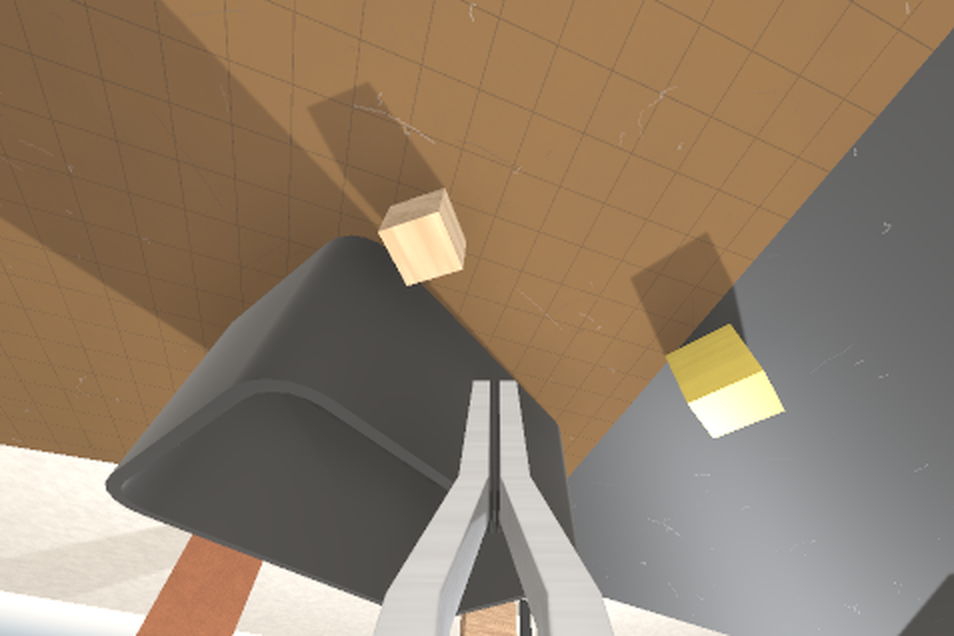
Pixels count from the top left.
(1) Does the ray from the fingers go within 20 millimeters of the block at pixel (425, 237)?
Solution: No.
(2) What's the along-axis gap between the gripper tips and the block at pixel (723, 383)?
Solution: Roughly 4.6 centimeters ahead of the tips.
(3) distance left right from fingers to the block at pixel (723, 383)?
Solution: That's 9.8 centimeters right.
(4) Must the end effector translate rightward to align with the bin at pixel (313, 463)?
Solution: No.
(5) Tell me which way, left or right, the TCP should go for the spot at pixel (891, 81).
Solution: Right, I think.
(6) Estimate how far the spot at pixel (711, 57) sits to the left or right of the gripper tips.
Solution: Close to 6.6 centimeters right.
